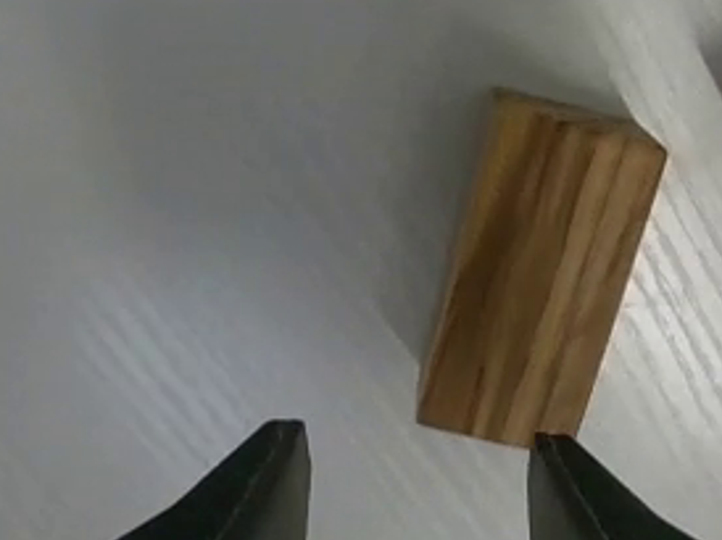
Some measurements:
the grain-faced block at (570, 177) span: 2.4in
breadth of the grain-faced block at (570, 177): 1.2in
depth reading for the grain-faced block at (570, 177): 6.8in
